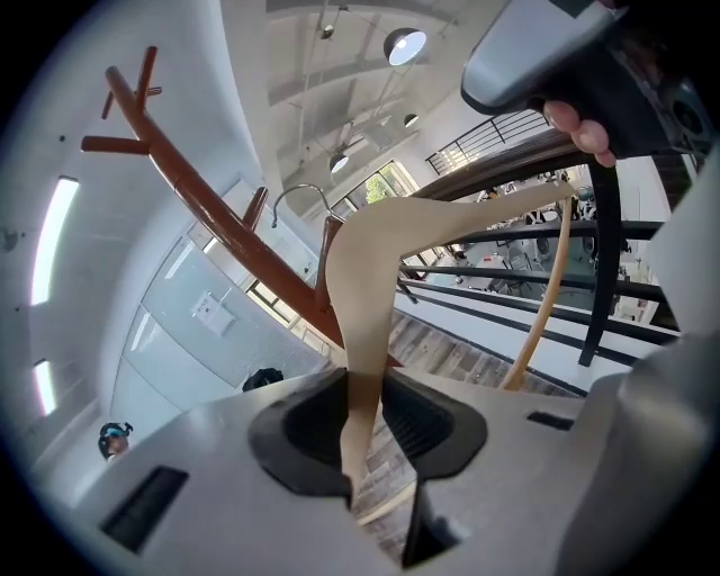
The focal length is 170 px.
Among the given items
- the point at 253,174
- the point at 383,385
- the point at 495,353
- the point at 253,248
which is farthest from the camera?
the point at 253,174

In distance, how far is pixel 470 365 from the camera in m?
0.980

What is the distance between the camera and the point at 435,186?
51.6 centimetres

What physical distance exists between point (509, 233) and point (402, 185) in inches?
264.31

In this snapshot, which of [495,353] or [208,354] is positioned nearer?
[495,353]

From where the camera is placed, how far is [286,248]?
4282mm

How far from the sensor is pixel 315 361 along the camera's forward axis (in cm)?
217.8

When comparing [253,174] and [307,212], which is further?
[307,212]

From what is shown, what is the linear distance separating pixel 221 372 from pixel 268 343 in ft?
2.694

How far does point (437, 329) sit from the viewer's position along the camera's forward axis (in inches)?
55.33

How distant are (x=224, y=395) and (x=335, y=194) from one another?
5499 millimetres

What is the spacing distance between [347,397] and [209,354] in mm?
2604

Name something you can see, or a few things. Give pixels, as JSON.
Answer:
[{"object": "pale wooden clothes hanger", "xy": [371, 258]}]

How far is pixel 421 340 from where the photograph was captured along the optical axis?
1440mm

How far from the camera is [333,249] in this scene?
107mm

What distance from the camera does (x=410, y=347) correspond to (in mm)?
1471

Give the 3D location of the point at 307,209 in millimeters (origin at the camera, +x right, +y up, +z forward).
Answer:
(-1542, 2210, 4506)

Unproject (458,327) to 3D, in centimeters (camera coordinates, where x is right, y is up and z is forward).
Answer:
(71.9, -30.6, 114.9)
